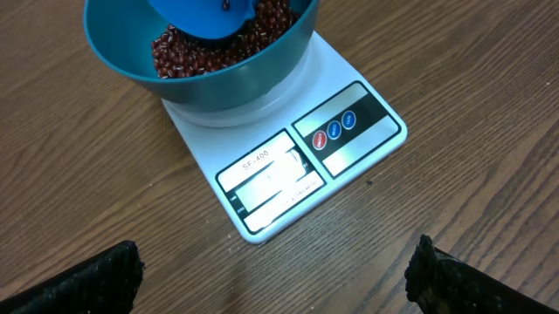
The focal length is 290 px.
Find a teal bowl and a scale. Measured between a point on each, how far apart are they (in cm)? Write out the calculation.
Teal bowl: at (125, 24), depth: about 22.3 cm
Scale: at (282, 148), depth: about 22.3 cm
Gap across the image: about 15.9 cm
Depth gap = 22.3 - 22.3 = 0.0 cm
Distance = sqrt(gap across the image^2 + depth gap^2) = sqrt(15.9^2 + 0.0^2) = 15.9 cm
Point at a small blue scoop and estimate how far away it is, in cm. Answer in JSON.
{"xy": [208, 18], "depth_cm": 20.1}
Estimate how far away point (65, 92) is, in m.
0.311
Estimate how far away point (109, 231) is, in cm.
24.0
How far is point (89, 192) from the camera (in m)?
0.258
